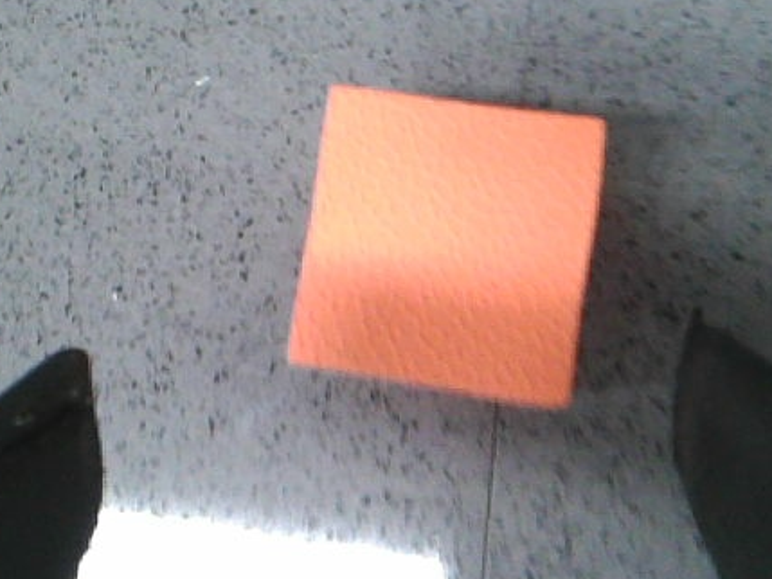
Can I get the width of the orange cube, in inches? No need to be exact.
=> 2 in
